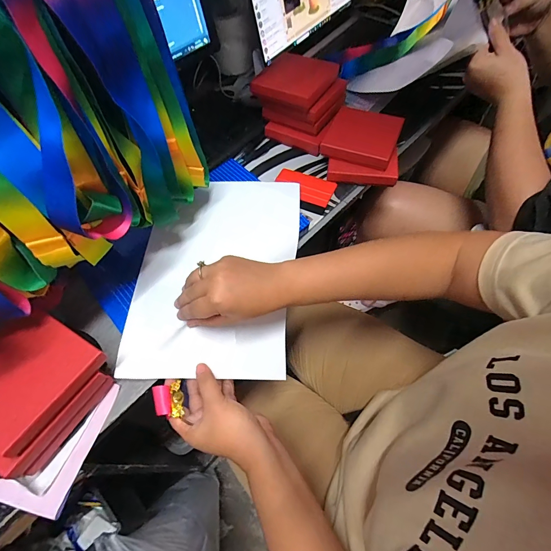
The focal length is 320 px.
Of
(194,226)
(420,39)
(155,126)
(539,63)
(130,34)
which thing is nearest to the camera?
(130,34)

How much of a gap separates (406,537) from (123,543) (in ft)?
1.34

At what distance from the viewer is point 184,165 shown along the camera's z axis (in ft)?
1.29

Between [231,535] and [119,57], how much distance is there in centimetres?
104.3

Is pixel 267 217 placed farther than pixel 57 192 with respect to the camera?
Yes

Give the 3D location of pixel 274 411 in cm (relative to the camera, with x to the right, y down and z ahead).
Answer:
(-0.2, 21.8, 51.0)

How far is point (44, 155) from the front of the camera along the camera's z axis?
0.813 feet

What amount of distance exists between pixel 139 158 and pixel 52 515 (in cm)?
37.2

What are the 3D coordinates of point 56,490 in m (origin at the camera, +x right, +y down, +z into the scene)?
(-0.225, 0.221, 0.327)

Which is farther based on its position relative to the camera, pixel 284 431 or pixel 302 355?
pixel 302 355

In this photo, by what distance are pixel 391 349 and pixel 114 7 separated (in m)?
0.55

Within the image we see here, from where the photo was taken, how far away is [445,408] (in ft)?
0.94

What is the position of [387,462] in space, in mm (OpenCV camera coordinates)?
(102, 170, 290)

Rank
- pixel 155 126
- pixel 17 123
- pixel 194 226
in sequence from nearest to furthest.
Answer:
1. pixel 17 123
2. pixel 155 126
3. pixel 194 226

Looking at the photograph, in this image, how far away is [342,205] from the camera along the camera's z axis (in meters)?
0.51

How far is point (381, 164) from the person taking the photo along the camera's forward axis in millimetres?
496

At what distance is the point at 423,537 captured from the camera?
21.2 centimetres

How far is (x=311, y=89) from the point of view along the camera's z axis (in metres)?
0.51

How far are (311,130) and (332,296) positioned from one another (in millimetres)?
321

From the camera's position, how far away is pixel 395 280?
0.36m

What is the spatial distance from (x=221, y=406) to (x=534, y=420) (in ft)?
0.89

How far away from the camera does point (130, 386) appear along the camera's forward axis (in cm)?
37.7
